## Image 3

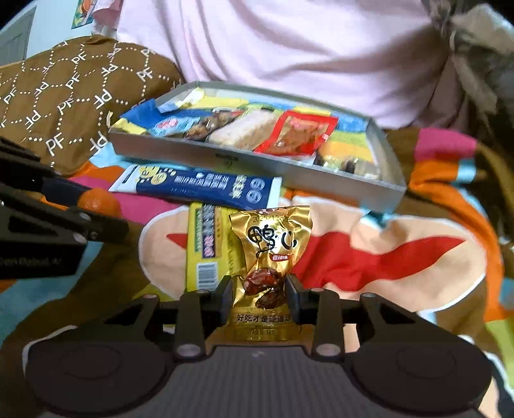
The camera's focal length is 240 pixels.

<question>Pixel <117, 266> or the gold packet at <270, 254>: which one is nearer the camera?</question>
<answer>the gold packet at <270, 254></answer>
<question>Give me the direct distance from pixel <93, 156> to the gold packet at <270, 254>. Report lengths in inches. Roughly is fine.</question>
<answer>12 inches</answer>
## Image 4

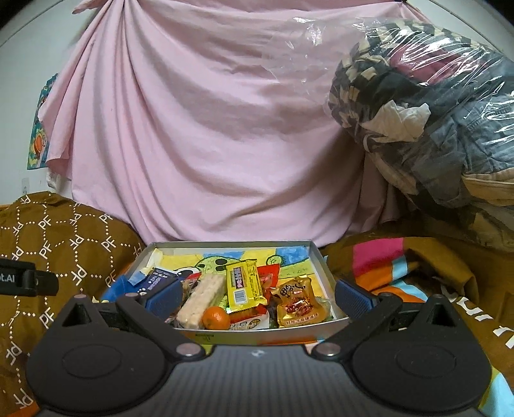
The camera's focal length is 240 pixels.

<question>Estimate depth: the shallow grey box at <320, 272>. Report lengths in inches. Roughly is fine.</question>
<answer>17 inches</answer>
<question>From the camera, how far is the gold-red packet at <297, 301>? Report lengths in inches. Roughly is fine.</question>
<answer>12 inches</answer>
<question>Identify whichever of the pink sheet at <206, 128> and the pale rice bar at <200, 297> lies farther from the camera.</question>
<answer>the pink sheet</answer>
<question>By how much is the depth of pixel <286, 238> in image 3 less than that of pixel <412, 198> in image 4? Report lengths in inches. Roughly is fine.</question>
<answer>9 inches</answer>
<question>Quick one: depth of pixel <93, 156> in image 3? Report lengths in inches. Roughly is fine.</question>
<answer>11 inches</answer>
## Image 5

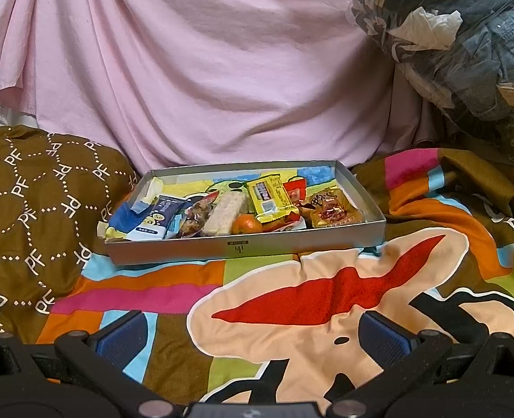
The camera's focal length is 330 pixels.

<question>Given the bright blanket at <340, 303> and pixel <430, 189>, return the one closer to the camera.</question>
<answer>the bright blanket at <340, 303></answer>
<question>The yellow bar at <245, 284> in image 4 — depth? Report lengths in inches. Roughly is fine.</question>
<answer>14 inches</answer>
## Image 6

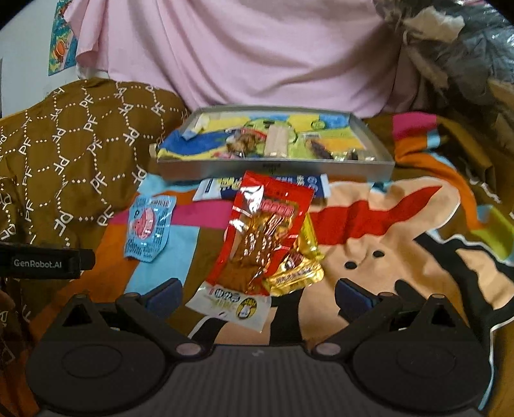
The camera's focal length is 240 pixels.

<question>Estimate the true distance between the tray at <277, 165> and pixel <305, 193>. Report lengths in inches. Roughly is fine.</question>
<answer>3 inches</answer>
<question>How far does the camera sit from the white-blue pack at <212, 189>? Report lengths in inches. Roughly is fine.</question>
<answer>12 inches</answer>
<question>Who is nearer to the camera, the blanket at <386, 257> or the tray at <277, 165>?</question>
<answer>the blanket</answer>
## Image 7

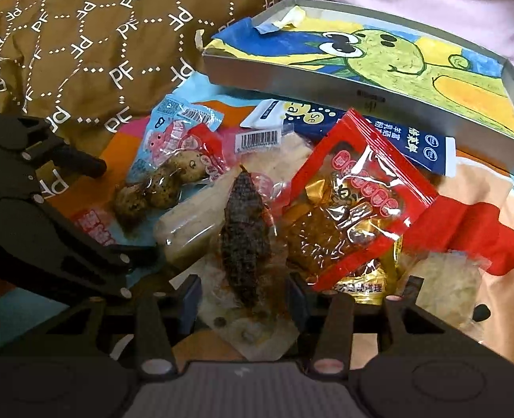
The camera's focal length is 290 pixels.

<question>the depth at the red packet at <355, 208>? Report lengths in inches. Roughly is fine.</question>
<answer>7 inches</answer>
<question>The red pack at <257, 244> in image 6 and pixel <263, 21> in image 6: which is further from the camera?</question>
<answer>pixel <263, 21> in image 6</answer>
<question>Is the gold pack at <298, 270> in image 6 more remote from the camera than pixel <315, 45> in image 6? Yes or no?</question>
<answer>no</answer>
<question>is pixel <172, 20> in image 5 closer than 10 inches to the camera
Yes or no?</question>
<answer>no</answer>
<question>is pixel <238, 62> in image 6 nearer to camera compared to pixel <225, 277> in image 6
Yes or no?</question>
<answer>no</answer>
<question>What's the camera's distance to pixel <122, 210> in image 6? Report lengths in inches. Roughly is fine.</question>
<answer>12 inches</answer>
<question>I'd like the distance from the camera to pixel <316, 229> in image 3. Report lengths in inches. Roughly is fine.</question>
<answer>8 inches</answer>
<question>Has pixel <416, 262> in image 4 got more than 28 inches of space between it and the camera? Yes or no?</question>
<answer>no</answer>
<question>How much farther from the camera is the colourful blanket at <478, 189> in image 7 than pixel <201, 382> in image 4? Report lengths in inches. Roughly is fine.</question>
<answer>5 inches</answer>
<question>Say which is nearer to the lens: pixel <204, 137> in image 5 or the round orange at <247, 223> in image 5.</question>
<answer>the round orange at <247, 223> in image 5</answer>
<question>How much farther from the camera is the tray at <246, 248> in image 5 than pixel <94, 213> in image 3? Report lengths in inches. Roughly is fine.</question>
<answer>10 inches</answer>
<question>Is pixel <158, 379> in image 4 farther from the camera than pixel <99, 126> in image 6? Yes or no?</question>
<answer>no</answer>
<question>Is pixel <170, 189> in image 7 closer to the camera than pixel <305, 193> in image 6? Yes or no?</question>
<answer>yes</answer>
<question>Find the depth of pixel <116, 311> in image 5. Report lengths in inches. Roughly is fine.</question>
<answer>12 inches</answer>
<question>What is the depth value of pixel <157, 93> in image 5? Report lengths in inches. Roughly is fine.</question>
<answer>24 inches</answer>
